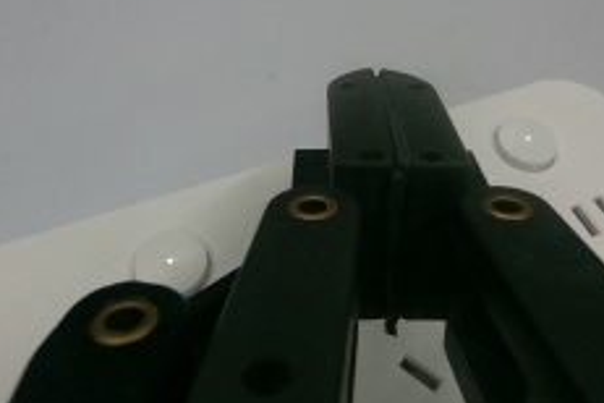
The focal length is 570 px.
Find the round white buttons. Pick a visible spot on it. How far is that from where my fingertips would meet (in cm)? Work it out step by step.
Where the fingertips would meet: pixel (385, 156), depth ≈ 11.2 cm
Round white buttons: pixel (526, 142), depth ≈ 13.5 cm
Forward = object depth - fingertip depth = 13.5 - 11.2 = 2.3 cm
Right of the fingertips ≈ 3.6 cm
Down from the fingertips ≈ -0.3 cm
Distance = √(forward² + right² + down²) = √(2.3² + 3.6² + (-0.3)²) = 4.3 cm
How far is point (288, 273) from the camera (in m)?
0.06
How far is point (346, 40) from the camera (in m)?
0.21
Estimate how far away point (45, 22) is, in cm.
20.4
